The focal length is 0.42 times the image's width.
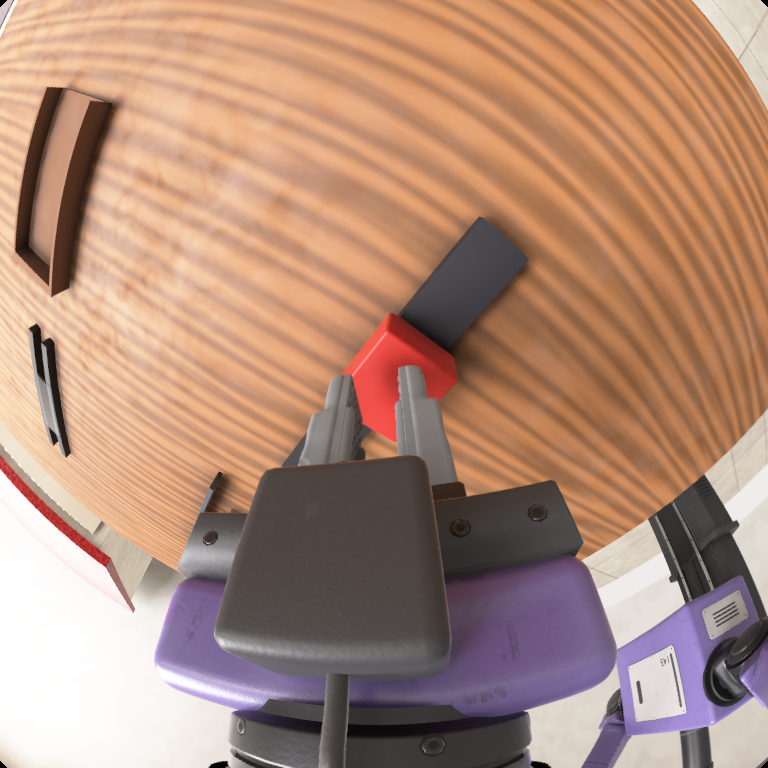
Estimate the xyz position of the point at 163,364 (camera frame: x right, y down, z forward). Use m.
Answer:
(-0.196, -0.017, 0.243)

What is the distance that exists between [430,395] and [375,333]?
48 millimetres

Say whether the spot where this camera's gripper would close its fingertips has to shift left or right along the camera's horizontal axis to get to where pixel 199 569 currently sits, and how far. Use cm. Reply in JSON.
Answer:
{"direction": "left", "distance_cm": 4.2}

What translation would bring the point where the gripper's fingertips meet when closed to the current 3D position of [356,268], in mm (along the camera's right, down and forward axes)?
(-15, -75, 30)

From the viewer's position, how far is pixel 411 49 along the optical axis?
11.1cm

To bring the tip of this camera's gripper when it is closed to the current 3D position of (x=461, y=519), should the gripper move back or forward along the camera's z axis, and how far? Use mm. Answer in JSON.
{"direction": "back", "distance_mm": 93}

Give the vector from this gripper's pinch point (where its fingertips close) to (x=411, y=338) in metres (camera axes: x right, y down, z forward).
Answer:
(0.017, -0.030, 0.018)

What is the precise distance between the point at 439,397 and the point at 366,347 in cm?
5.1

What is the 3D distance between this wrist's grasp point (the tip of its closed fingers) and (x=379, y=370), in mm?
22

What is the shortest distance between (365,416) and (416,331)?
0.06 meters

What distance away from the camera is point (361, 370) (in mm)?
178

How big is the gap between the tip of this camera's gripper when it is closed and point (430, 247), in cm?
9.2

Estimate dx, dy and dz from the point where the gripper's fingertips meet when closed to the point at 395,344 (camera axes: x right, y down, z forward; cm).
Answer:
(0.8, -2.6, 0.9)

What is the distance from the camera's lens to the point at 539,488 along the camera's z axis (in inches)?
2.66

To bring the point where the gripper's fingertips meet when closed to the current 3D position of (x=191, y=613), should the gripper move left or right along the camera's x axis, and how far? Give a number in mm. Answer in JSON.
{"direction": "left", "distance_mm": 39}

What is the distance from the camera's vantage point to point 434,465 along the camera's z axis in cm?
9.3

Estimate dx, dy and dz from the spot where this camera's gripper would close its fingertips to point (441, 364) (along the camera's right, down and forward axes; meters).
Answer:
(0.034, -0.016, 0.018)

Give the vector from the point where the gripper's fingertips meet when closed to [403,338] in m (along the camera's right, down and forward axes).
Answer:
(0.012, -0.029, 0.010)

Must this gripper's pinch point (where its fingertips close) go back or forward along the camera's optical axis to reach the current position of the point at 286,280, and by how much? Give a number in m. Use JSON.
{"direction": "forward", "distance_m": 0.038}

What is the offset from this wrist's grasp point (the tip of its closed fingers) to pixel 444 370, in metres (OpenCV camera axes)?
(0.035, -0.012, 0.015)
